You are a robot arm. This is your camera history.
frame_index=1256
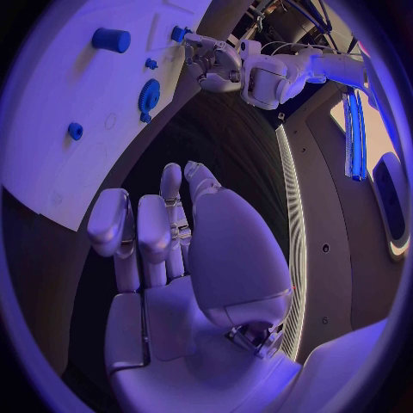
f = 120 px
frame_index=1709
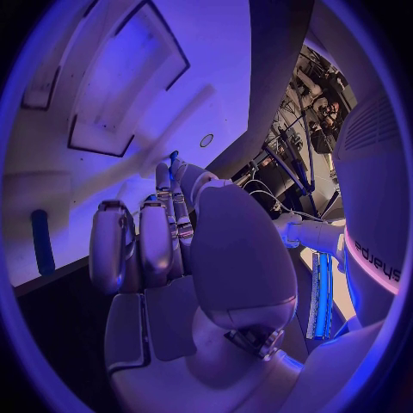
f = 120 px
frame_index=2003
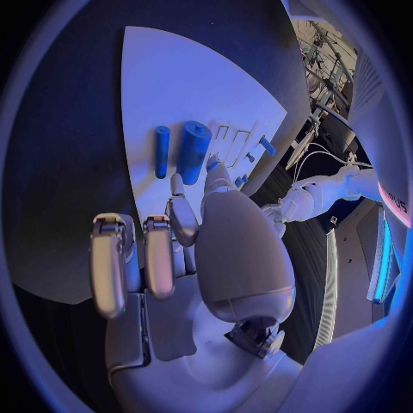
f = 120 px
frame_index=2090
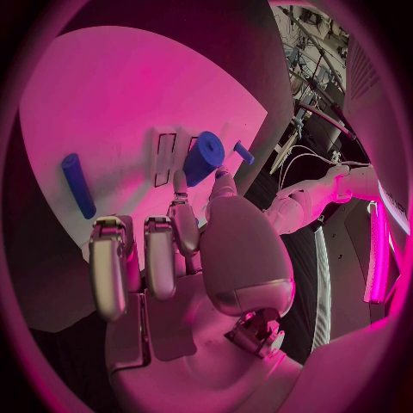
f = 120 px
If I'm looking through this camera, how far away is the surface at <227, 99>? Relative to the camera, the surface at <227, 99> sits at a depth of 13.0 centimeters.
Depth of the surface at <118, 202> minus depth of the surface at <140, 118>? With the surface at <140, 118> set to zero depth, the surface at <118, 202> sits at 3.5 centimeters.
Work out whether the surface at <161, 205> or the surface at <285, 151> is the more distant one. In terms of distance to the camera, between the surface at <161, 205> and the surface at <285, 151> the larger belongs to the surface at <285, 151>.
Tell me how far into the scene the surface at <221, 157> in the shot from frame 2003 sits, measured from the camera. Looking through the camera, the surface at <221, 157> in the shot from frame 2003 is about 18.4 centimeters away.
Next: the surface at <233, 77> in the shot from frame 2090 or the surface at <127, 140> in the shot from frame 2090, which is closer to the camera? Looking at the surface at <233, 77> in the shot from frame 2090 and the surface at <127, 140> in the shot from frame 2090, the camera sits closer to the surface at <127, 140> in the shot from frame 2090.
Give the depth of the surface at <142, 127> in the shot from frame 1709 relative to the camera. The camera sees the surface at <142, 127> in the shot from frame 1709 at a depth of 8.0 centimeters.
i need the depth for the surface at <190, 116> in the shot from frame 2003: The camera sees the surface at <190, 116> in the shot from frame 2003 at a depth of 11.6 centimeters.
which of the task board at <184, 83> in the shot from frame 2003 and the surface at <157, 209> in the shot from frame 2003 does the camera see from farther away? As for the task board at <184, 83> in the shot from frame 2003 and the surface at <157, 209> in the shot from frame 2003, the farther away is the surface at <157, 209> in the shot from frame 2003.
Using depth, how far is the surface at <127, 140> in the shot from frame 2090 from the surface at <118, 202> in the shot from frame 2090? The segment joining the surface at <127, 140> in the shot from frame 2090 and the surface at <118, 202> in the shot from frame 2090 has a length of 6.3 centimeters.
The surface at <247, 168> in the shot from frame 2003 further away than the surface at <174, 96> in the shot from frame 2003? yes
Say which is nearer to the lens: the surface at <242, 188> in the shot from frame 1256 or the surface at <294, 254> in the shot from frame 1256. Between the surface at <242, 188> in the shot from frame 1256 and the surface at <294, 254> in the shot from frame 1256, the one closer to the camera is the surface at <242, 188> in the shot from frame 1256.
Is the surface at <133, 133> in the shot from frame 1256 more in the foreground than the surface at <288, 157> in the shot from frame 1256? yes
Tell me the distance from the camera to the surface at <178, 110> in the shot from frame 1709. Measured from the camera, the surface at <178, 110> in the shot from frame 1709 is 9.0 centimeters away.
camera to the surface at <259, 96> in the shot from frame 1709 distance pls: From the lens, the surface at <259, 96> in the shot from frame 1709 is about 14.2 centimeters away.
